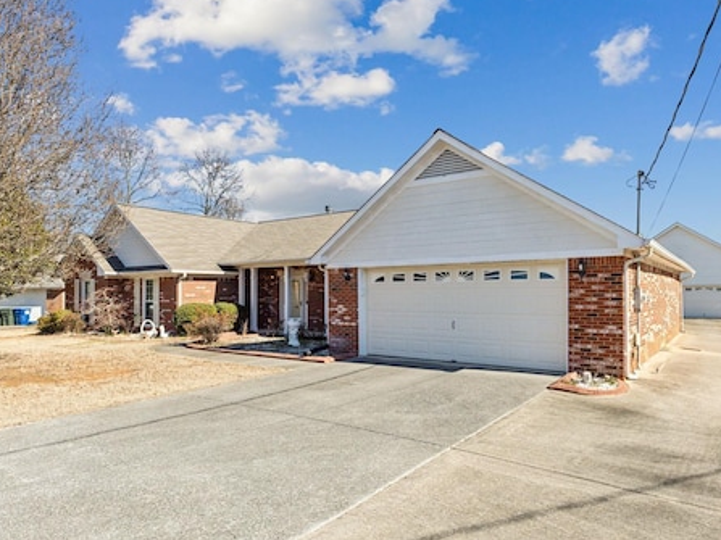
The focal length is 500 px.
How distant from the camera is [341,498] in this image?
14.6ft

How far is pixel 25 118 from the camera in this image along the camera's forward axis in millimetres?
10713

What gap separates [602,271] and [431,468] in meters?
5.94

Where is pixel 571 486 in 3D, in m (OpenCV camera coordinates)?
(1.98, 2.02, 4.55)

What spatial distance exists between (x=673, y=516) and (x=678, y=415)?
3598 millimetres

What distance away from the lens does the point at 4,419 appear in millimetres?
7771

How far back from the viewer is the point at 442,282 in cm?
1170

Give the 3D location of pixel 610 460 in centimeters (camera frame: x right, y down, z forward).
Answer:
(269, 204, 518)

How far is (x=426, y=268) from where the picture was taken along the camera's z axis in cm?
1198

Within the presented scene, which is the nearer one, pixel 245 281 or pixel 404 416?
pixel 404 416

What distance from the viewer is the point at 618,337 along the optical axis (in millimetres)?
8928

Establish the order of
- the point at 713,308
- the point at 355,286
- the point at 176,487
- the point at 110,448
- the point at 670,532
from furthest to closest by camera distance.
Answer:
the point at 713,308 > the point at 355,286 > the point at 110,448 > the point at 176,487 > the point at 670,532

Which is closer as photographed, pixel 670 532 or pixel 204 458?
pixel 670 532

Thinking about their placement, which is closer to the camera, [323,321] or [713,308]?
[323,321]

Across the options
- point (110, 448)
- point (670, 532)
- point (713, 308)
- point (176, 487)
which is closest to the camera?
point (670, 532)

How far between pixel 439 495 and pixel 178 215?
21439 millimetres

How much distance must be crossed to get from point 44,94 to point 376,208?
751cm

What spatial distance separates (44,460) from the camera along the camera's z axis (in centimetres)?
585

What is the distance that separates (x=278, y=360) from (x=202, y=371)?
1962 millimetres

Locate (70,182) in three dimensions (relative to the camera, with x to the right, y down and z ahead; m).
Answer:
(-6.68, -2.02, 12.24)

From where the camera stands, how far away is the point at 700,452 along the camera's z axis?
5.34m

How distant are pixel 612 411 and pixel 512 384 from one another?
2.03 meters

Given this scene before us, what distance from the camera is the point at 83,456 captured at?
5.91 m
